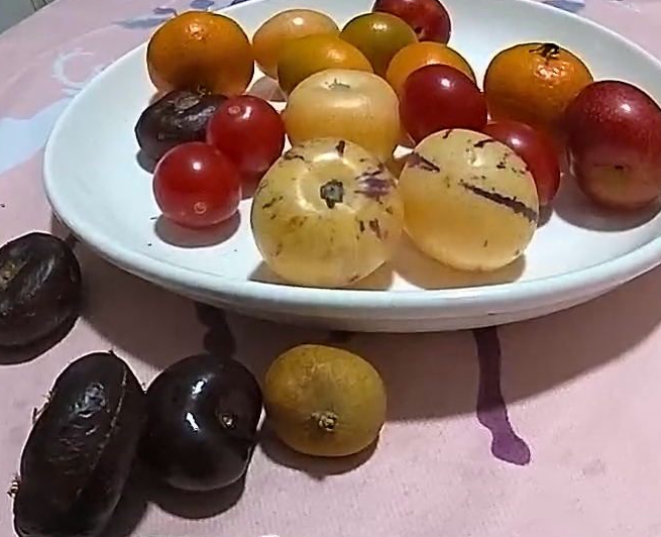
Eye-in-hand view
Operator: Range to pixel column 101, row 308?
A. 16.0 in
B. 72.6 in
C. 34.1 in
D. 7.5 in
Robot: D.
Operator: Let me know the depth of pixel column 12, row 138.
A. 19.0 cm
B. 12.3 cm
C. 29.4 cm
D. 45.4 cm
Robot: C.
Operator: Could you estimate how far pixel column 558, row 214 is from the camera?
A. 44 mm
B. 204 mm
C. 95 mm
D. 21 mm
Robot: B.
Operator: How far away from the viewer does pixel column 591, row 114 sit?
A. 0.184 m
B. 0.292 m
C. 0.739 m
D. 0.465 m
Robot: A.
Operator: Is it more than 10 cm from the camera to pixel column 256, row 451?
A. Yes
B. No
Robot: A.
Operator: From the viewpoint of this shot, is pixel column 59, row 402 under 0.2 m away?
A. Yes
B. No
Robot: A.
